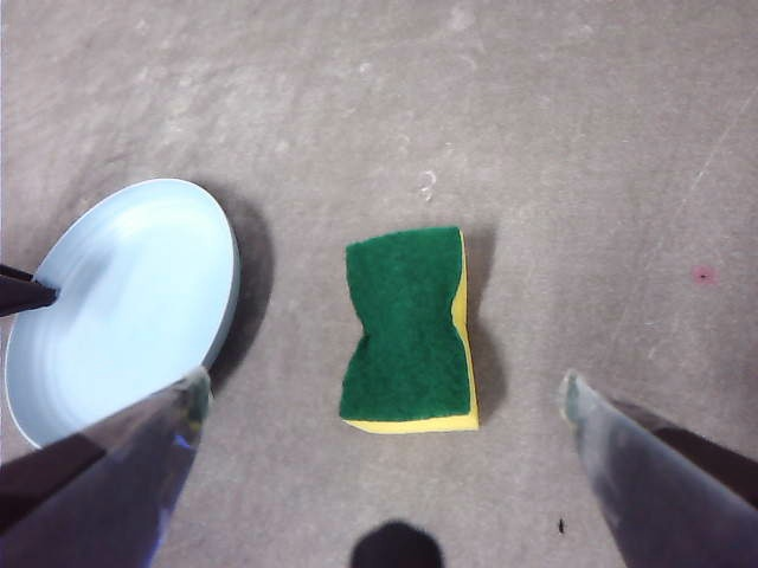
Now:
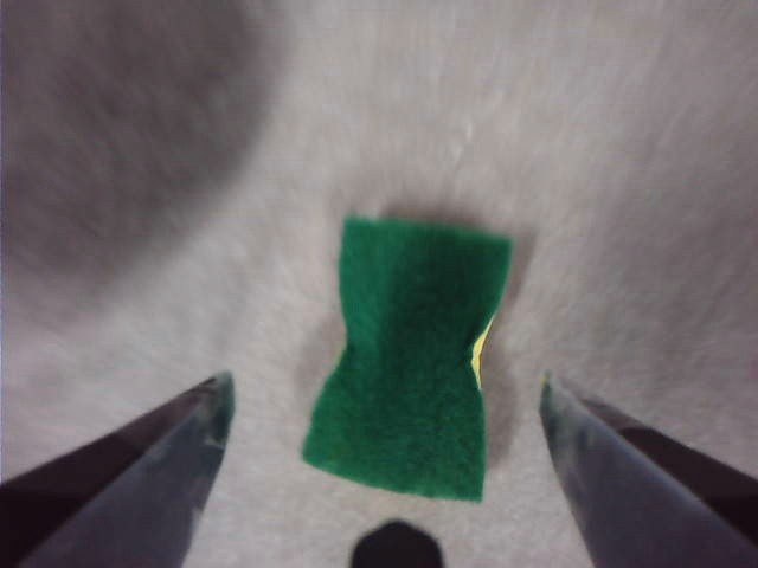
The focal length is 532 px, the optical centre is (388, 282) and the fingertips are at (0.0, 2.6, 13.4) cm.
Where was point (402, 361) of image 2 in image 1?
[396, 327]
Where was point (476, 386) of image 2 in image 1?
[457, 335]
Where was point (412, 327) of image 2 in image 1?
[398, 302]
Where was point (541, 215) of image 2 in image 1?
[496, 217]
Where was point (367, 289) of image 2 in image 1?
[366, 287]
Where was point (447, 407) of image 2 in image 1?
[432, 351]
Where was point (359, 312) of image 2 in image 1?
[364, 306]
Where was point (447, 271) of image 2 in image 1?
[415, 258]
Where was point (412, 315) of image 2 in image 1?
[397, 294]
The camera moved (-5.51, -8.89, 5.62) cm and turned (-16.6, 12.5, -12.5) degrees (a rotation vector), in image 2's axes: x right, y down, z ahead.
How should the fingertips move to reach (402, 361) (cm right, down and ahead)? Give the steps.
In image 1: (396, 327)
Lens distortion: small
Without the rotation = (396, 327) rotated by (16.6, -12.5, 12.5) degrees = (285, 159)
Parallax in y = 159 - 361 = -202 px
Pixels from centre = 159 - 282 = -123 px
Depth = (focal length * move down - pixels from centre * move ahead) / parallax = (532 * (-8.89) - (-123) * 5.62) / (-202) = (-4729.48 - (-691.26)) / (-202) = -4038.22 / (-202) = 20.0 cm
Right of the camera = (x - centre x) * depth / focal length = (402 - 388) * 20.0 / 532 = 0.5 cm
Down from the camera = (y - centre y) * depth / focal length = (361 - 282) * 20.0 / 532 = 3.0 cm
Offset = (right, down, depth) - fingertips = (0.5, 3.0, 20.0) - (0.0, 2.6, 13.4) = (0.5, 0.4, 6.6) cm
Would closing now pinch that exact spot? no
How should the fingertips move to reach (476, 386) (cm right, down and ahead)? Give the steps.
In image 1: (457, 335)
Lens distortion: small
Without the rotation = (457, 335) rotated by (16.6, -12.5, 12.5) degrees = (344, 181)
Parallax in y = 181 - 386 = -205 px
Pixels from centre = 181 - 282 = -101 px
Depth = (focal length * move down - pixels from centre * move ahead) / parallax = (532 * (-8.89) - (-101) * 5.62) / (-205) = (-4729.48 - (-567.62)) / (-205) = -4161.86 / (-205) = 20.3 cm
Right of the camera = (x - centre x) * depth / focal length = (476 - 388) * 20.3 / 532 = 3.4 cm
Down from the camera = (y - centre y) * depth / focal length = (386 - 282) * 20.3 / 532 = 4.0 cm
Offset = (right, down, depth) - fingertips = (3.4, 4.0, 20.3) - (0.0, 2.6, 13.4) = (3.4, 1.4, 6.9) cm
Would closing now pinch that exact spot? no
